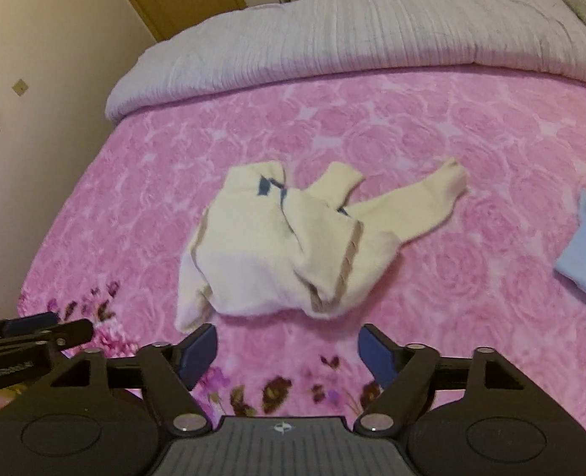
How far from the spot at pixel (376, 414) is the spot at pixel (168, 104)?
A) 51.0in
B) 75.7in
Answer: A
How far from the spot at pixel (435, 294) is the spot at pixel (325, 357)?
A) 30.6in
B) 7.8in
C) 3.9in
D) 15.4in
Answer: B
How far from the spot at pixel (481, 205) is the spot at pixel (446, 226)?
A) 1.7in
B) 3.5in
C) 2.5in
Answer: B
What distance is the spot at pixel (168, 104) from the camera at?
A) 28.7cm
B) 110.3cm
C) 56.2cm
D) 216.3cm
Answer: B
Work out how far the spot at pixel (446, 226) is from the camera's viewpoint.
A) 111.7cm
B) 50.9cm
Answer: B
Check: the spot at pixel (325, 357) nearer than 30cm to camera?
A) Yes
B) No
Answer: B
